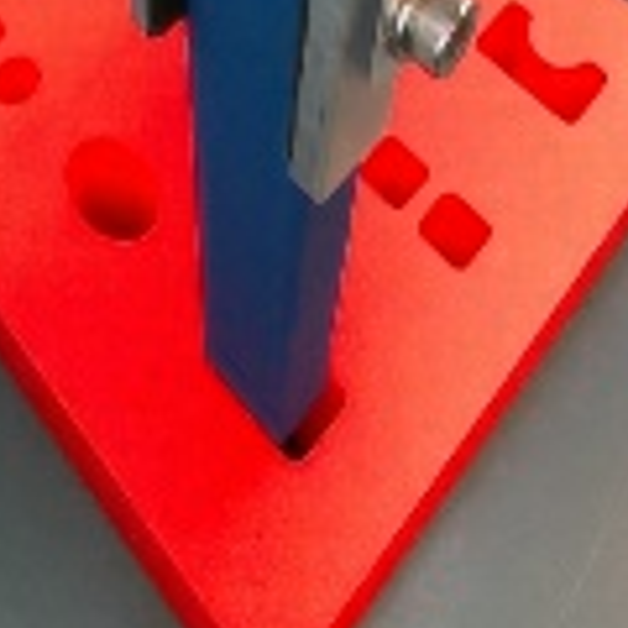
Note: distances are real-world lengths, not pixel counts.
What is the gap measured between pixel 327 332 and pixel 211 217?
0.044 meters

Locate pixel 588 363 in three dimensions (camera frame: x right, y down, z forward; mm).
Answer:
(98, 13, 314)

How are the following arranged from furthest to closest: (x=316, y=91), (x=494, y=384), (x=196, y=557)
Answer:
1. (x=494, y=384)
2. (x=196, y=557)
3. (x=316, y=91)

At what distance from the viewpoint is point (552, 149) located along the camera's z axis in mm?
286

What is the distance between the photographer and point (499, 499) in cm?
29.0

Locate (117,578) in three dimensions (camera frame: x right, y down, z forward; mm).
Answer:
(-64, 64, 266)

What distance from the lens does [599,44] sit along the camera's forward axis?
30.8 cm

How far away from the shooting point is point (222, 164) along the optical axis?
7.02 inches

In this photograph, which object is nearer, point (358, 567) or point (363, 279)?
point (358, 567)

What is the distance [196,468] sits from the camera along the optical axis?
0.756 feet

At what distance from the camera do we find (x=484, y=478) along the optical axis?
29.3 cm

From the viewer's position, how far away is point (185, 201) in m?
0.266

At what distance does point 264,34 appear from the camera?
0.143 m

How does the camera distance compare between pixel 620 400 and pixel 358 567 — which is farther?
pixel 620 400

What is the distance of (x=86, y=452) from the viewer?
24.2cm

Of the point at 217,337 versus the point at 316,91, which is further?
the point at 217,337

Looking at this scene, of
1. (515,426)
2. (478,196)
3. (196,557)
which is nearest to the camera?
(196,557)

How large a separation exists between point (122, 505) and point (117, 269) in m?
0.055

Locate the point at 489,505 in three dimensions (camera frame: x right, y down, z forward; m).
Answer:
(0.057, 0.047, 0.289)

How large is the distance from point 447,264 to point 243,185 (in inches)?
4.12

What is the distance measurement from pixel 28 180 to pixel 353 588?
0.466 feet

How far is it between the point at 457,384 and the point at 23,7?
187 mm

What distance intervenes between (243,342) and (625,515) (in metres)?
0.148
